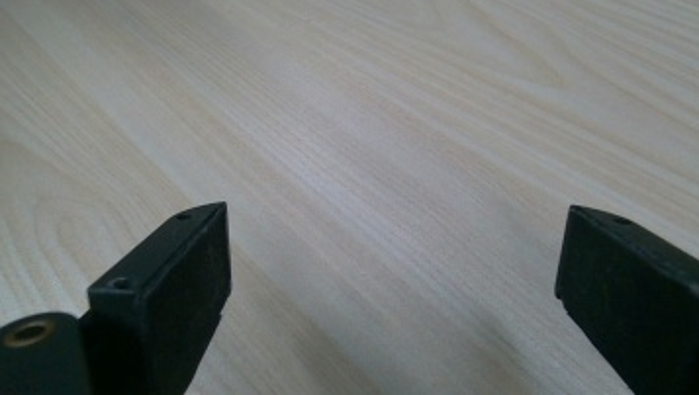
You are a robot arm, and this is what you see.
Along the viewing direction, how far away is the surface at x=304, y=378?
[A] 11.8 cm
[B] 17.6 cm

[A]

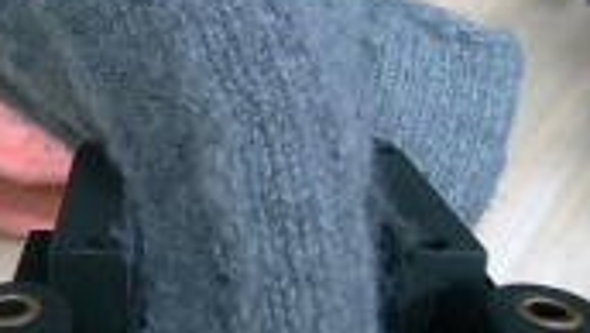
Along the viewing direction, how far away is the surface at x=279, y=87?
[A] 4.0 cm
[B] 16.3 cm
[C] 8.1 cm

[C]

